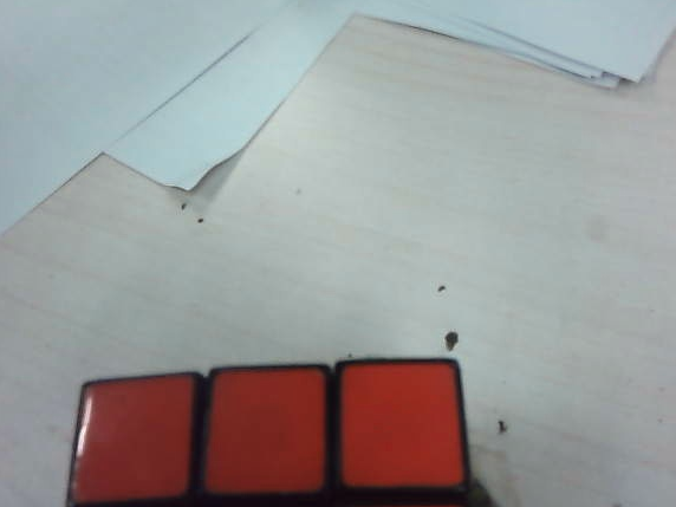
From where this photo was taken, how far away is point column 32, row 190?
0.178m.
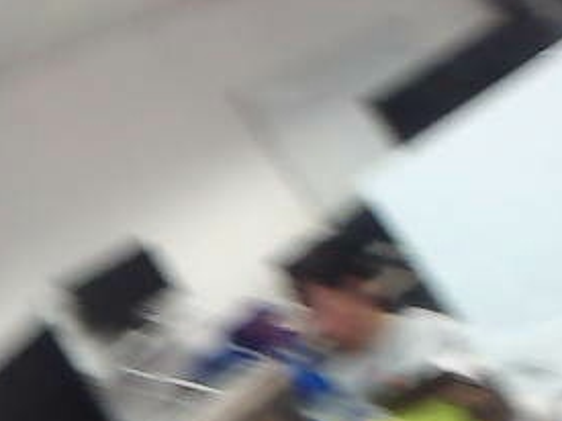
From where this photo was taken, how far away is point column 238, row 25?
5.519m.
